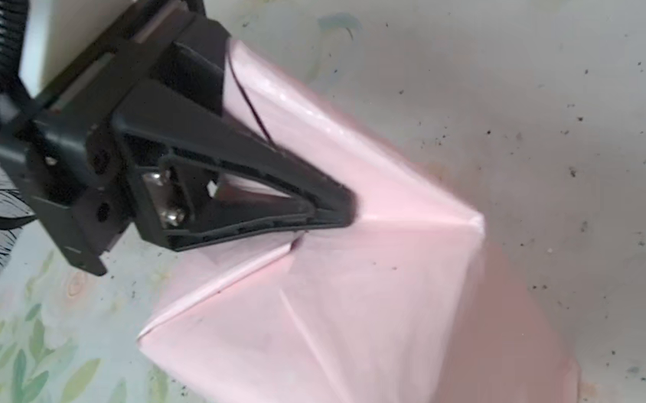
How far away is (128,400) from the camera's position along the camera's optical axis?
1.341 feet

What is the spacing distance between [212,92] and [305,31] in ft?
0.986

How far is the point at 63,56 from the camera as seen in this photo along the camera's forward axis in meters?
0.175

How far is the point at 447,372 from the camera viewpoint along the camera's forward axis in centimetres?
14.3

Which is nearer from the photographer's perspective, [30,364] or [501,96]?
[501,96]

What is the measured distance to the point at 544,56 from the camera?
0.317 meters

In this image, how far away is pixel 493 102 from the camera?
32.5cm

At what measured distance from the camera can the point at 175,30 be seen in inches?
7.55

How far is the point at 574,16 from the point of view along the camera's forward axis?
317mm

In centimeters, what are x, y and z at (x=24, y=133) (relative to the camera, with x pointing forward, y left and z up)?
(16.5, 9.2, 1.9)

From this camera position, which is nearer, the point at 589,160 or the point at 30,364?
the point at 589,160

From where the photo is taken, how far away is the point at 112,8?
0.186m

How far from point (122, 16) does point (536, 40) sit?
0.246 metres

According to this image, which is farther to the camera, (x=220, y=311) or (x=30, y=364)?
(x=30, y=364)

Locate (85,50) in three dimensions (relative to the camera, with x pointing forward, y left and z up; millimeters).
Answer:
(183, 80, 47)

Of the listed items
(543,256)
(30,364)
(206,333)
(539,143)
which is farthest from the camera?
(30,364)

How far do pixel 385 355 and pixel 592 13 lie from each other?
0.260 meters

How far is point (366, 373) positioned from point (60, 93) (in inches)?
5.00

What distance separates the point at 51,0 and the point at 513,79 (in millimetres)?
258

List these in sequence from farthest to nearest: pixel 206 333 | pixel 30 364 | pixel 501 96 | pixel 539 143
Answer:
pixel 30 364
pixel 501 96
pixel 539 143
pixel 206 333

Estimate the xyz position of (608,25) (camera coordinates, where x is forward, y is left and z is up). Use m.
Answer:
(0.301, -0.165, 0.093)

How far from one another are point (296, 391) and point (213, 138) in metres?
0.079

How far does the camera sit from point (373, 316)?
0.511 feet
